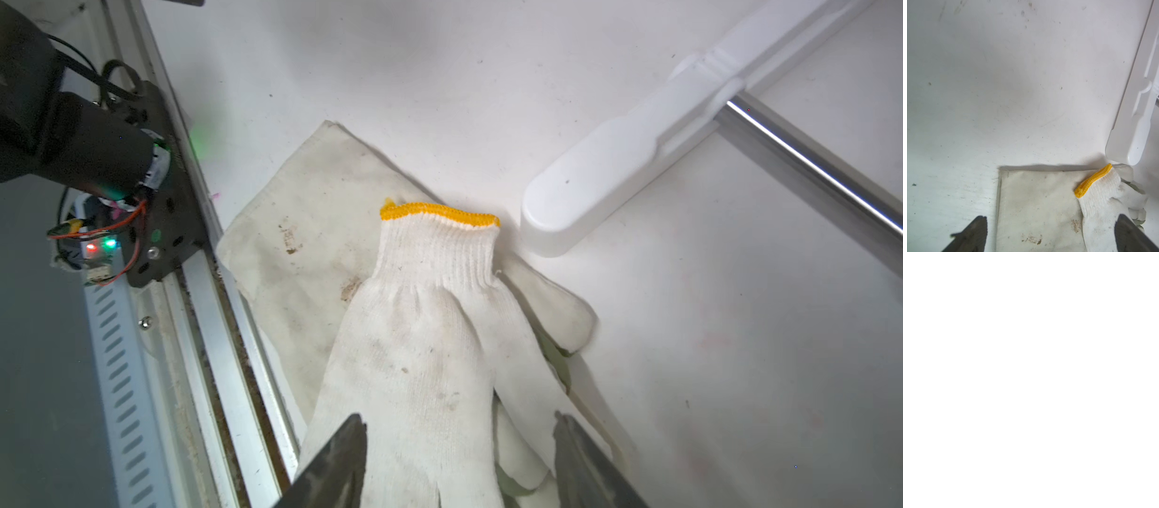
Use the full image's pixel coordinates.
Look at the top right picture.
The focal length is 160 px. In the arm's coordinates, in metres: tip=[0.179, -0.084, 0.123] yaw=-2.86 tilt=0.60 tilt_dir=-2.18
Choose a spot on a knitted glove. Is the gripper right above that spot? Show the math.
Knitted glove: pixel (1098, 209)
Where the gripper would land: (1007, 167)
Error right in the image ≈ 0.132 m
Error up in the image ≈ -0.077 m
Image right, in the arm's axes = (cos(yaw), sin(yaw)) = (cos(-2.86), sin(-2.86)) = (-0.961, -0.278)
Image up, in the arm's axes = (-sin(yaw), cos(yaw)) = (0.278, -0.961)
Move = error right × image right + error up × image up = 0.132 × (-0.961, -0.278) + (-0.077) × (0.278, -0.961) = (-0.148, 0.037) m
Target = tip + move = (0.179, -0.084) + (-0.148, 0.037) = (0.031, -0.047) m
Distance to move = √((-0.148)² + 0.037²) = 0.153 m
Lined up (within 0.02 m)? 0.153 ≥ 0.02, so no
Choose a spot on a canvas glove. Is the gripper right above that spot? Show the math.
Canvas glove: pixel (1039, 214)
Where the gripper would land: (1007, 167)
Error right in the image ≈ 0.037 m
Error up in the image ≈ -0.061 m
Image right, in the arm's axes = (cos(yaw), sin(yaw)) = (cos(-2.86), sin(-2.86)) = (-0.961, -0.278)
Image up, in the arm's axes = (-sin(yaw), cos(yaw)) = (0.278, -0.961)
Move = error right × image right + error up × image up = 0.037 × (-0.961, -0.278) + (-0.061) × (0.278, -0.961) = (-0.053, 0.048) m
Target = tip + move = (0.179, -0.084) + (-0.053, 0.048) = (0.126, -0.036) m
Distance to move = √((-0.053)² + 0.048²) = 0.072 m
Lined up (within 0.02 m)? 0.072 ≥ 0.02, so no
